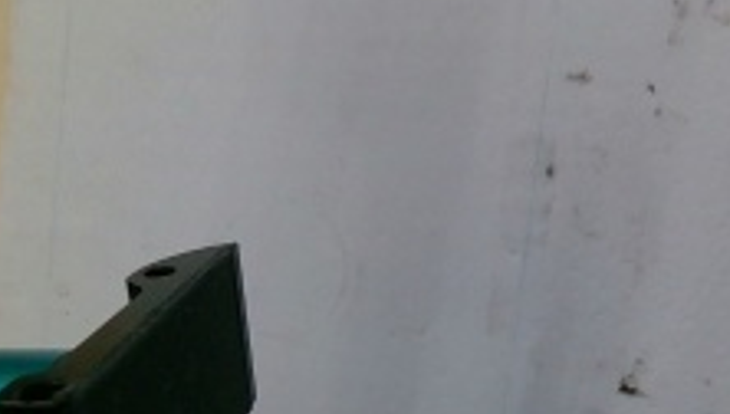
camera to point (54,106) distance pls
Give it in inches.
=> Its depth is about 11.6 inches.
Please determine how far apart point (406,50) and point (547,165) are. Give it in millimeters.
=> Roughly 62 millimeters.
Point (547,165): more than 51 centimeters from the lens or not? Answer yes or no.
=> No
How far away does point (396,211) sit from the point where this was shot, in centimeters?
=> I'd estimate 24.7 centimeters.
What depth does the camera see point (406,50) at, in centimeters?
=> It's roughly 24.8 centimeters from the lens.
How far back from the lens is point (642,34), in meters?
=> Looks like 0.221 meters.
